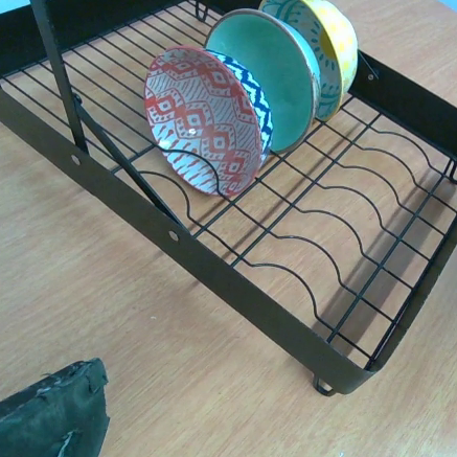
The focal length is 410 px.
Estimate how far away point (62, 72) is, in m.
0.236
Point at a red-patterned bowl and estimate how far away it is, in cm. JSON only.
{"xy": [202, 116], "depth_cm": 34.4}
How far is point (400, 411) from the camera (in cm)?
29.6
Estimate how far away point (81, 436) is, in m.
0.084
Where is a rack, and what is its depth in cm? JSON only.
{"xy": [390, 177], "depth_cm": 41.7}
